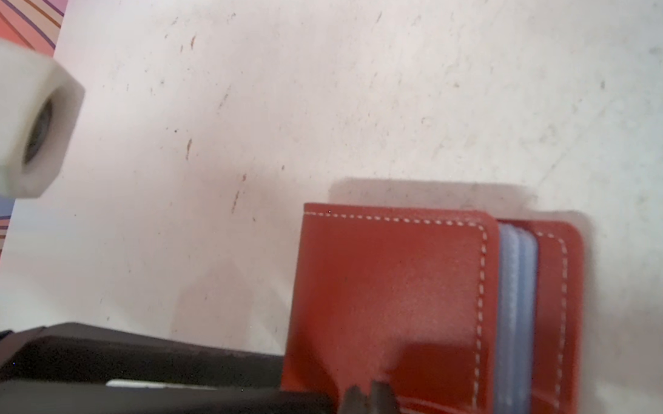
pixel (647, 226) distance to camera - 8 centimeters.
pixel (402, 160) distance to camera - 13 centimeters.
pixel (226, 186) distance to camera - 19 centimeters.
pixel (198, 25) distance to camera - 24 centimeters.
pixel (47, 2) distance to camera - 48 centimeters.
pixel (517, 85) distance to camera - 11 centimeters.
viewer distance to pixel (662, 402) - 8 centimeters.
